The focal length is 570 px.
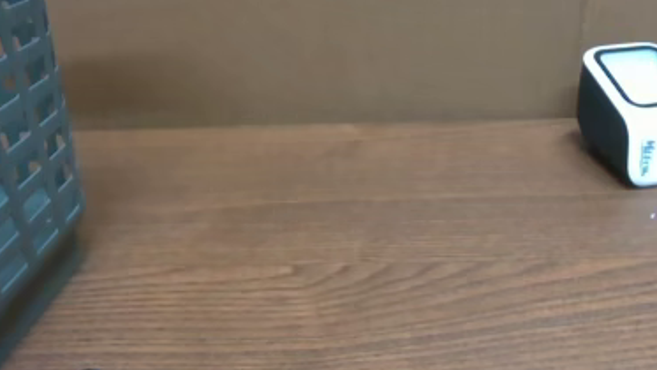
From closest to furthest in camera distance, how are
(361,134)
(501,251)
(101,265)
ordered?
(501,251), (101,265), (361,134)

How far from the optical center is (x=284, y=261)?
0.419m

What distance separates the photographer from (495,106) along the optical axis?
60.5 cm

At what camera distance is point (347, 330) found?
0.348 metres

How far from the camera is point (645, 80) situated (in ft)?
1.521

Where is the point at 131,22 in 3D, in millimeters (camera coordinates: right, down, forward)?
(-204, -171, 642)

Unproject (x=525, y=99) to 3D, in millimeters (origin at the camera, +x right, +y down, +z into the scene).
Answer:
(212, -92, 594)

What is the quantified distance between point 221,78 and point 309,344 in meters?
0.390

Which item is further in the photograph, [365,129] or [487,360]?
[365,129]

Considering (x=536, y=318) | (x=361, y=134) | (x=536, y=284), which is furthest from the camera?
(x=361, y=134)

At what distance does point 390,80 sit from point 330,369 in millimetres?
370

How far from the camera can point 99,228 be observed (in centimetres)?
48.7

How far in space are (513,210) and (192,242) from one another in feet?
0.823

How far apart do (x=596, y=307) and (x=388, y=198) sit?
198 mm

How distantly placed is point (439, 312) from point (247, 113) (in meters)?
0.387

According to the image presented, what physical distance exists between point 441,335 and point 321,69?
37.0 cm

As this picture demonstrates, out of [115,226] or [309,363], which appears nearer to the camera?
[309,363]

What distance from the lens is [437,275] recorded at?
1.259 feet

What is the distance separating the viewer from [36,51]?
0.372 metres

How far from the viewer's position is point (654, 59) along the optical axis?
483mm

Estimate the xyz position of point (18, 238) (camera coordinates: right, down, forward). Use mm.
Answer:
(-178, 32, 359)

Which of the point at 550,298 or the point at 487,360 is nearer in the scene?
the point at 487,360

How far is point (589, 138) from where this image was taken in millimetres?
511
